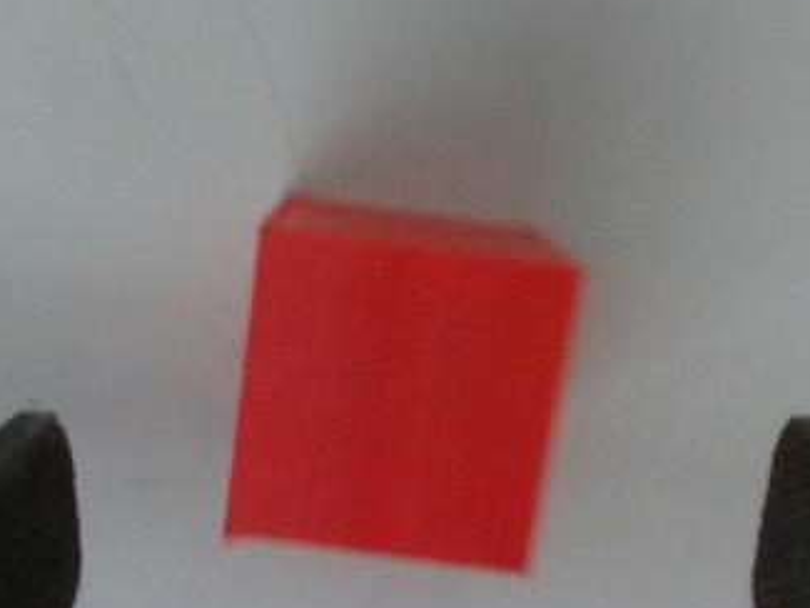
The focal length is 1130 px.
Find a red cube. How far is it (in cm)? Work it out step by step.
Location: (409, 337)
Opposite edges: (244, 364), (556, 403)
Size in pixels = √((556 - 244)² + (403 - 364)²) = 314 px
Real size ≈ 4.9 cm
Distance = focal length · real size / size in pixels = 1130 · 4.9 / 314 = 17.6 cm
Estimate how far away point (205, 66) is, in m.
0.22
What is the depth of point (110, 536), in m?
0.23
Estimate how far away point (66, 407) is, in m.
0.23
